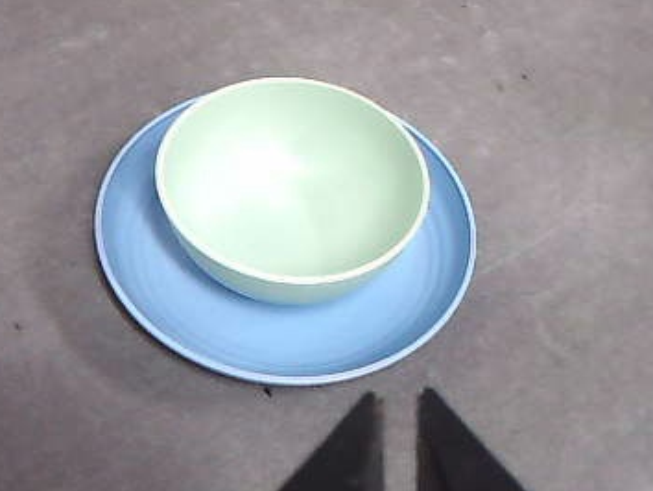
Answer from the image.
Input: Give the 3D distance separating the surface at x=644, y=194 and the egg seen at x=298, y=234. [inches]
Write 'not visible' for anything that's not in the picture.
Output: not visible
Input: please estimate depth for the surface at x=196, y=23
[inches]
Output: 22.5 inches
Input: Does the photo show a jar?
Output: no
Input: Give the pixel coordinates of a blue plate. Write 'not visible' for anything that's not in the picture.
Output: x=427, y=299
